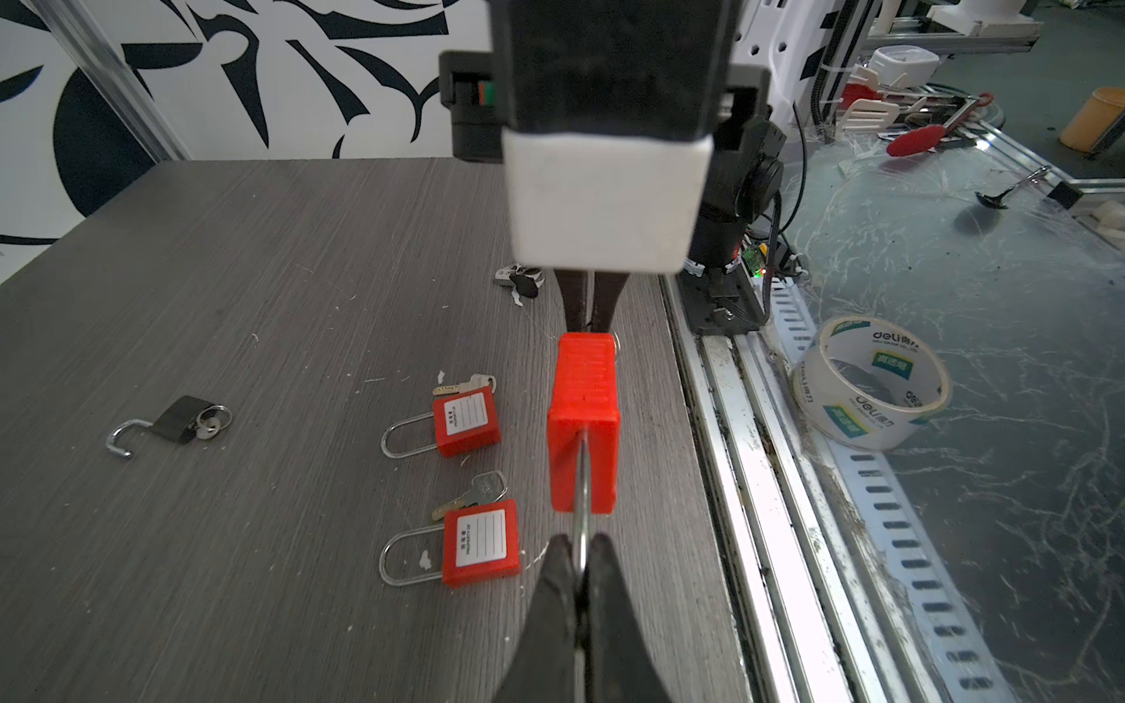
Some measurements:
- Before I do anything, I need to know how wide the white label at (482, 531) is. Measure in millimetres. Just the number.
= 30
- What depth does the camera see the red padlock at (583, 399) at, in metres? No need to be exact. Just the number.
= 0.11
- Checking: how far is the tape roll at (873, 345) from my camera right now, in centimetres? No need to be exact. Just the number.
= 32
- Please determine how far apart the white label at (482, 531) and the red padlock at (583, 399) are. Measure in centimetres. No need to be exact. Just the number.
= 18
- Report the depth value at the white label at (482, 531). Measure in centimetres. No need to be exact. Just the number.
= 25
